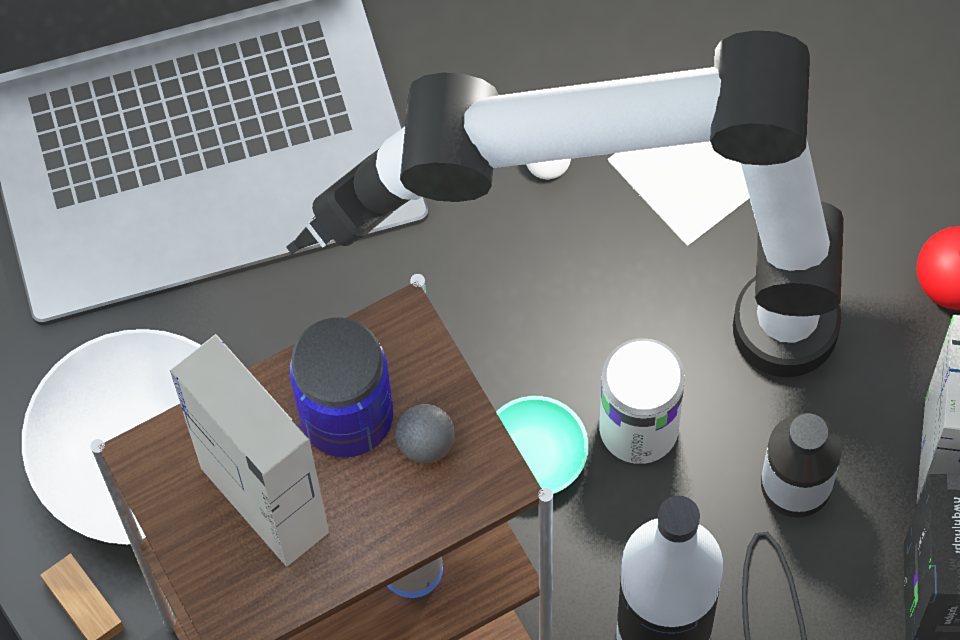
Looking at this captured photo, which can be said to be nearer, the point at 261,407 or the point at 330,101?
the point at 261,407

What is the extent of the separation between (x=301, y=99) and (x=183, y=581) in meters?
0.705

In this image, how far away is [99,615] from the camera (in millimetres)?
2380

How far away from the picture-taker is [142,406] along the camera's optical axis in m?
2.464

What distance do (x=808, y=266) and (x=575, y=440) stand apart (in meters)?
0.265

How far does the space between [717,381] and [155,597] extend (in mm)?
509

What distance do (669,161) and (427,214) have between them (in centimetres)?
21.5

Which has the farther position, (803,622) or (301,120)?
(301,120)

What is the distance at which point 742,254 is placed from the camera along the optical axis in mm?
2511

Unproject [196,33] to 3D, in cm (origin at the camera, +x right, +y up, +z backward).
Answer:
(-24.9, 25.2, -259.0)

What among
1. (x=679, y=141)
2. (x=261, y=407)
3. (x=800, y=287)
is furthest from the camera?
(x=800, y=287)

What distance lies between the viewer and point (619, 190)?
2.537 meters

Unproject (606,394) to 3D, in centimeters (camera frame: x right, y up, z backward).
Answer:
(10.0, -5.9, -234.0)

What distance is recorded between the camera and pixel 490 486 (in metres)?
1.981

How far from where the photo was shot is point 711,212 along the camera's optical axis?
252.3 centimetres

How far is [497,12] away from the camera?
8.547 ft

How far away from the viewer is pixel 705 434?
2.450 metres

